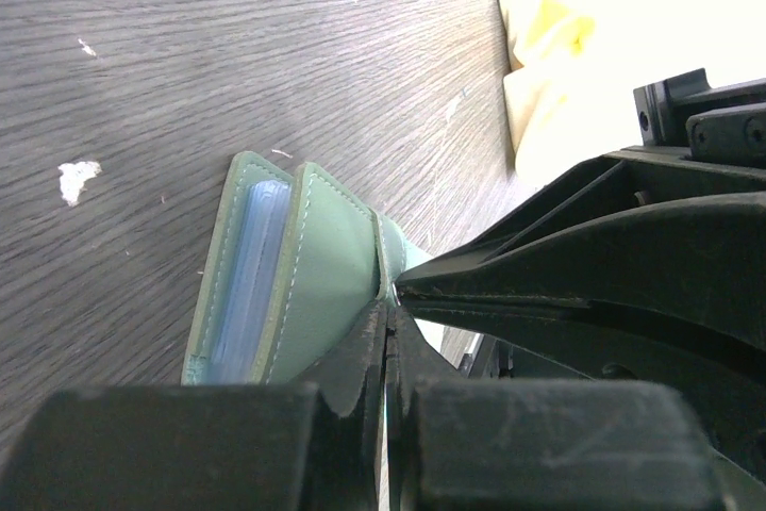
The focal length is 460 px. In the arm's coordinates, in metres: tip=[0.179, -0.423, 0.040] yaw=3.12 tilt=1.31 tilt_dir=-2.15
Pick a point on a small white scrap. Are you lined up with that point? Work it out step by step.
Small white scrap: pixel (81, 170)
Going straight down, the gripper lands at: (382, 313)
Error right in the image: about -0.081 m
Error up in the image: about 0.030 m
Image right, in the arm's axes = (cos(yaw), sin(yaw)) = (cos(3.12), sin(3.12)) = (-1.000, 0.022)
Image up, in the arm's axes = (-sin(yaw), cos(yaw)) = (-0.022, -1.000)
Move = error right * image right + error up * image up = -0.081 * (-1.000, 0.022) + 0.030 * (-0.022, -1.000) = (0.080, -0.032) m
New position = tip + move = (0.179, -0.423) + (0.080, -0.032) = (0.259, -0.455) m
Length of the move = sqrt(0.080^2 + (-0.032)^2) = 0.086 m
Lined up (within 0.02 m)? 0.086 >= 0.02, so no
